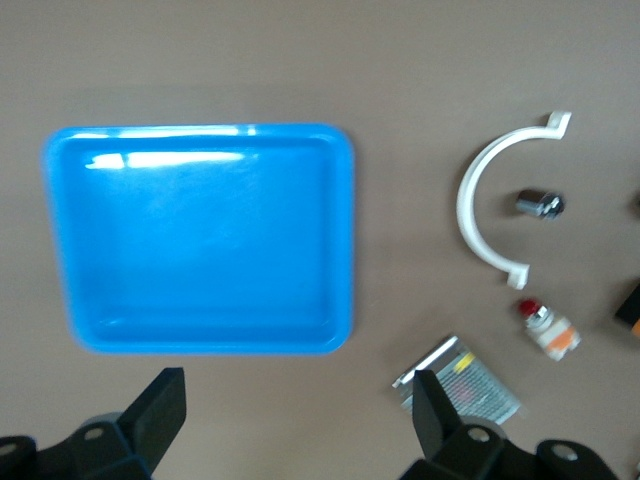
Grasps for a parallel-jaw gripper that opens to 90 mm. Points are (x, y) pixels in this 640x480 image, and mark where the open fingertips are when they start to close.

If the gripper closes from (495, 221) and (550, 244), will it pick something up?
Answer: No

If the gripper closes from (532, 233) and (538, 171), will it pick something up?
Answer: Yes

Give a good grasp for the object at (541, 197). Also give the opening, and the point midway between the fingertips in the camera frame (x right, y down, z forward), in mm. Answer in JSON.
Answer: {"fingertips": [[528, 223], [543, 180]], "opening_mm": 50, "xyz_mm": [239, -47, 433]}

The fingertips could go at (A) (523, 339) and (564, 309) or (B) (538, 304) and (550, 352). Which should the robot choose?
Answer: A

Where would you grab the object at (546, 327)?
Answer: [[521, 339], [563, 306]]

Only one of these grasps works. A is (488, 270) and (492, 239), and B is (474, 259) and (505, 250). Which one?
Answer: A

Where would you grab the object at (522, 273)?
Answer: [[448, 192], [477, 195]]

